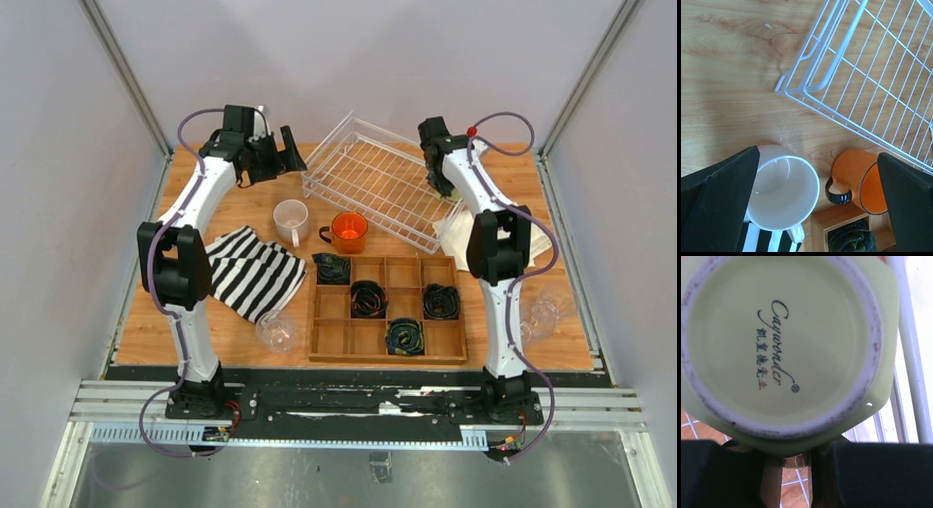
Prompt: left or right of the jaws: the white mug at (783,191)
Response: left

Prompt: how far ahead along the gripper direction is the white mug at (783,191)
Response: ~4 cm

